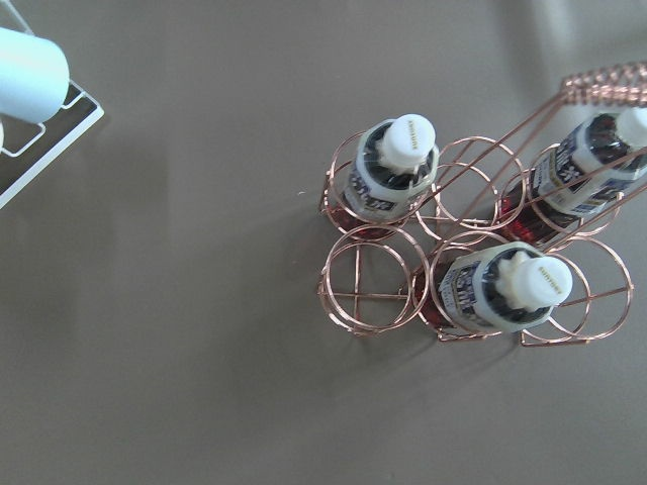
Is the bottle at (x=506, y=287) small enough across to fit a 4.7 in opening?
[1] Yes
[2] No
[1] Yes

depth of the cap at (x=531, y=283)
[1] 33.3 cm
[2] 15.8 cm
[1] 33.3 cm

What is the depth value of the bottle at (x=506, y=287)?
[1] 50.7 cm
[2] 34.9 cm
[2] 34.9 cm

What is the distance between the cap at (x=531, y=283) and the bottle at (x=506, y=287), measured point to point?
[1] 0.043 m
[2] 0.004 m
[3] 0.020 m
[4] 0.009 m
[3] 0.020 m

